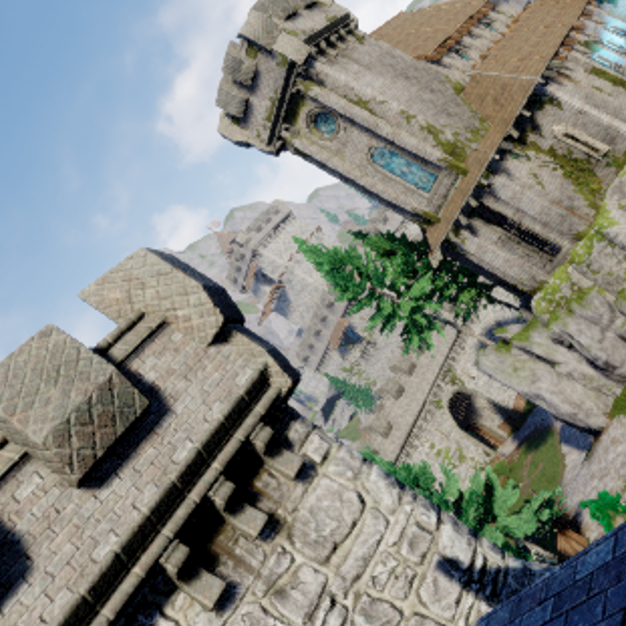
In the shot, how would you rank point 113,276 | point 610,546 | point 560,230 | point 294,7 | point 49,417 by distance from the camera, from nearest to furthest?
point 610,546 → point 49,417 → point 113,276 → point 560,230 → point 294,7

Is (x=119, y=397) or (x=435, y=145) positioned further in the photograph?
(x=435, y=145)

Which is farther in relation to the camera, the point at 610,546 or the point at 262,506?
the point at 262,506

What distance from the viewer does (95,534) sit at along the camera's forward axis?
802 centimetres

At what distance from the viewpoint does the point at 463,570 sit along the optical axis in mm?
9570

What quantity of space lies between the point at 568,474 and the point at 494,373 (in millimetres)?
10040

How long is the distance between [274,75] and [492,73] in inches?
445

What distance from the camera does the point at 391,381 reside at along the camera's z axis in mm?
57700

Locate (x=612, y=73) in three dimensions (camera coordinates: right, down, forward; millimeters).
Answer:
(15863, -12774, 32834)

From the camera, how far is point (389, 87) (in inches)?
1277

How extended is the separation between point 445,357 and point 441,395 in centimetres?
405

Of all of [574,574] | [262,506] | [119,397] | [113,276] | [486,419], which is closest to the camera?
[574,574]

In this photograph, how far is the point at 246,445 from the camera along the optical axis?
31.6ft

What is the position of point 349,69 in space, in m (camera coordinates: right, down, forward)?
(1.90, -12.91, 32.51)

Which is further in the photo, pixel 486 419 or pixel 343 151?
pixel 486 419

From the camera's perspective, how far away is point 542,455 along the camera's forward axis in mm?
48882

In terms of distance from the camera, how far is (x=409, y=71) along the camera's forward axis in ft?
112

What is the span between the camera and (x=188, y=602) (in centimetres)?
833

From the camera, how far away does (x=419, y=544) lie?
962 cm

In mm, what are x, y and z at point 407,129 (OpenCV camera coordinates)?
(4820, -9469, 31981)

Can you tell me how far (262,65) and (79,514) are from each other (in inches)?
1151

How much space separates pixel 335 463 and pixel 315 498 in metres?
0.64

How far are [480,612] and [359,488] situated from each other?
2217mm
